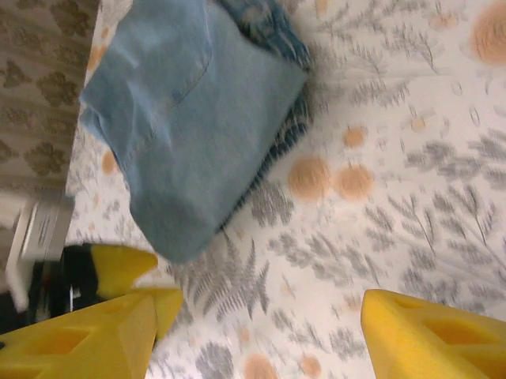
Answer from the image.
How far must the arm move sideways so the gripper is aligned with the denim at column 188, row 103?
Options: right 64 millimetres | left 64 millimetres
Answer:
left 64 millimetres
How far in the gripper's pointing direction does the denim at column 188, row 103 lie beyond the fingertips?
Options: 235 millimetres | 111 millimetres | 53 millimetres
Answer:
235 millimetres
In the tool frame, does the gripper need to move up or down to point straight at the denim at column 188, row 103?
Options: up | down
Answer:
up
